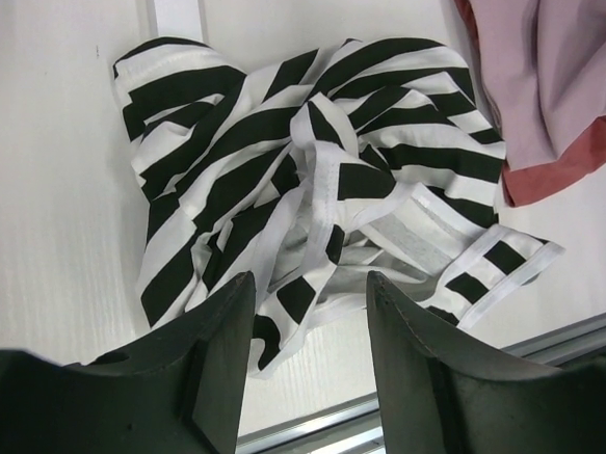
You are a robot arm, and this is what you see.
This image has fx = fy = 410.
Of the point at (502,204) and the point at (585,429), the one with the larger depth is the point at (502,204).
Of the point at (324,378) and the point at (251,230), the one with the larger depth is the point at (324,378).
Of the point at (400,125) and the point at (10,195), the one with the larger depth is the point at (400,125).
Straight-line distance, the point at (502,204) to the point at (400,125): 0.177 m.
The point at (182,318) lies at roughly 0.099 m from the camera.
As the crow flies, the point at (10,195) to the point at (182,318) is 0.202 m.
